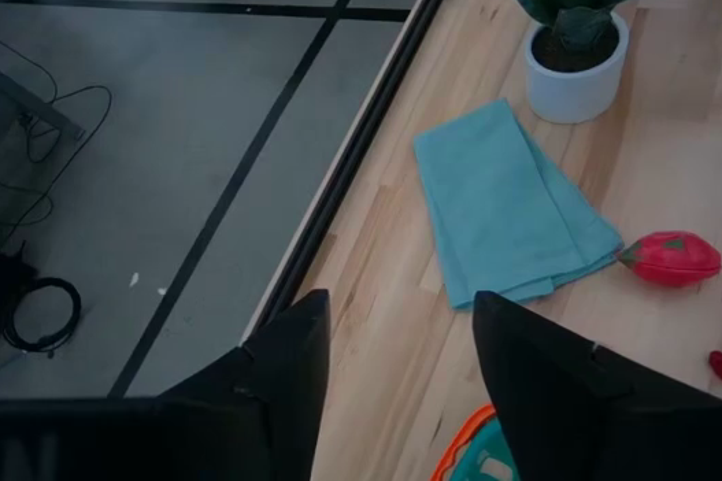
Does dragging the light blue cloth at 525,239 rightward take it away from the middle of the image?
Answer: Yes
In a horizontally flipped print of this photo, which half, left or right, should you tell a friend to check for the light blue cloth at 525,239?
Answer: Left
